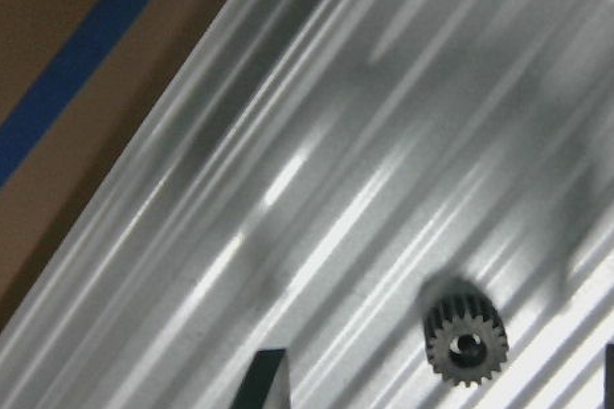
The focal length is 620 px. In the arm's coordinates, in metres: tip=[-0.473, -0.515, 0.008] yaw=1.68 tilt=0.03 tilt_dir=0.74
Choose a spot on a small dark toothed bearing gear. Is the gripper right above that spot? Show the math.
Small dark toothed bearing gear: at (465, 331)
Spot straight below the gripper: (443, 368)
Gap right in the picture ≈ 0.005 m
Gap up in the picture ≈ 0.011 m
Picture right, in the arm's axes = (cos(yaw), sin(yaw)) = (cos(1.68), sin(1.68)) = (-0.109, 0.994)
Picture up, in the arm's axes = (-sin(yaw), cos(yaw)) = (-0.994, -0.109)
Move = gap right * picture right + gap up * picture up = 0.005 * (-0.109, 0.994) + 0.011 * (-0.994, -0.109) = (-0.011, 0.004) m
Target = tip + move = (-0.473, -0.515) + (-0.011, 0.004) = (-0.484, -0.511) m
Distance to move = sqrt((-0.011)^2 + 0.004^2) = 0.012 m
Lined up (within 0.02 m)? 0.012 < 0.02, so yes
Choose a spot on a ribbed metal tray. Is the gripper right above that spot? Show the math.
Ribbed metal tray: at (511, 61)
Spot straight below the gripper: (443, 368)
Gap right in the picture ≈ 0.018 m
Gap up in the picture ≈ 0.079 m
Picture right, in the arm's axes = (cos(yaw), sin(yaw)) = (cos(1.68), sin(1.68)) = (-0.109, 0.994)
Picture up, in the arm's axes = (-sin(yaw), cos(yaw)) = (-0.994, -0.109)
Move = gap right * picture right + gap up * picture up = 0.018 * (-0.109, 0.994) + 0.079 * (-0.994, -0.109) = (-0.080, 0.009) m
Target = tip + move = (-0.473, -0.515) + (-0.080, 0.009) = (-0.553, -0.506) m
Distance to move = sqrt((-0.080)^2 + 0.009^2) = 0.081 m
Lined up (within 0.02 m)? 0.081 >= 0.02, so no
